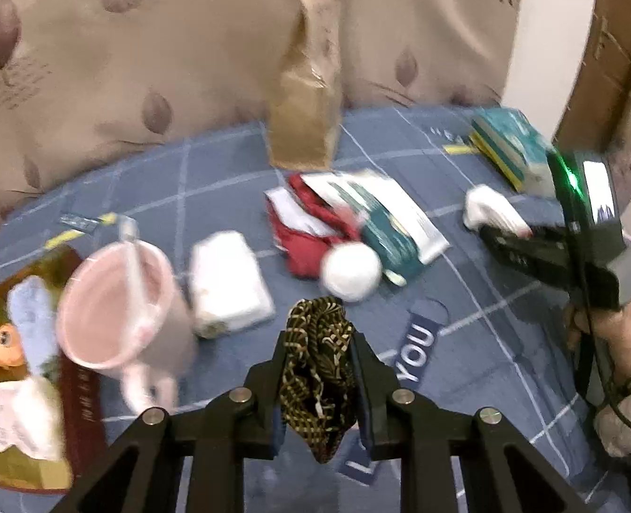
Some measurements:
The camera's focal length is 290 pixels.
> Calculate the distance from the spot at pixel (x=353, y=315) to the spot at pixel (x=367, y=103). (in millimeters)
approx. 428 millimetres
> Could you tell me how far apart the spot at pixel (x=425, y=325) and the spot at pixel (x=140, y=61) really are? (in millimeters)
approx. 510 millimetres
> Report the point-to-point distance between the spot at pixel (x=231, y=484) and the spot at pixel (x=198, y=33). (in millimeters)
approx. 486 millimetres
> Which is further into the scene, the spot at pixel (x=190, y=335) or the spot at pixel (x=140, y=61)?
the spot at pixel (x=140, y=61)
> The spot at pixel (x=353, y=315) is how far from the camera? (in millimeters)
approx. 229 millimetres
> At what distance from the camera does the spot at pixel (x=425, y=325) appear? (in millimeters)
approx. 222 millimetres
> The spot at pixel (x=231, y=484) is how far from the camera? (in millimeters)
approx. 43 millimetres
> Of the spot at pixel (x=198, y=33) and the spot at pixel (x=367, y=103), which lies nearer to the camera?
the spot at pixel (x=198, y=33)
